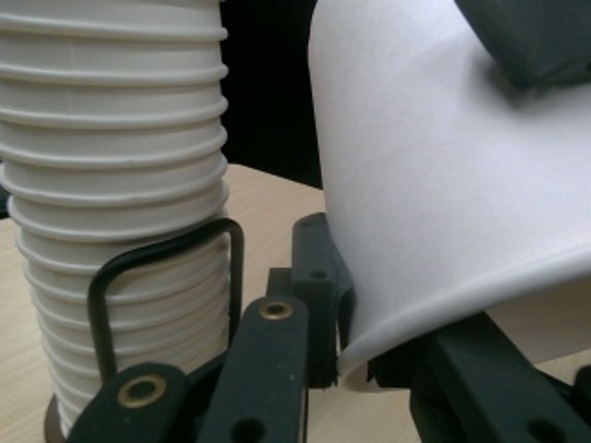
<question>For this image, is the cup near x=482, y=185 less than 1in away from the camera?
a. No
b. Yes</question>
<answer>a</answer>
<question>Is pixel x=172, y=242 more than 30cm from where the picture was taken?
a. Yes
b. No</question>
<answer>b</answer>
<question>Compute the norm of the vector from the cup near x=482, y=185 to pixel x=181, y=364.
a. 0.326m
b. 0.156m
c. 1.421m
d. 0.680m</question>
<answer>b</answer>
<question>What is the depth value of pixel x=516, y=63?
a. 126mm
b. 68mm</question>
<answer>b</answer>
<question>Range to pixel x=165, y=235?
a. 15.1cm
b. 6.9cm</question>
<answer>a</answer>
